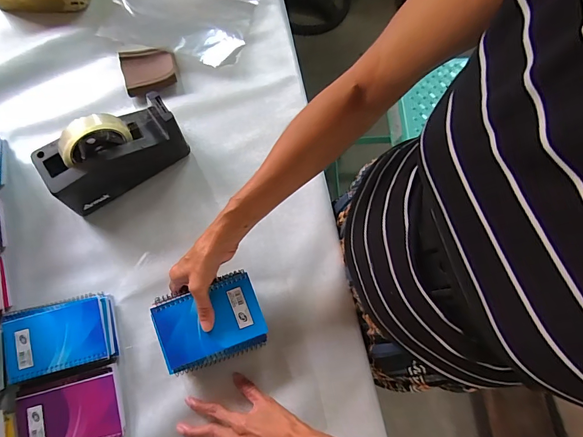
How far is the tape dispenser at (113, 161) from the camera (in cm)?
50.9
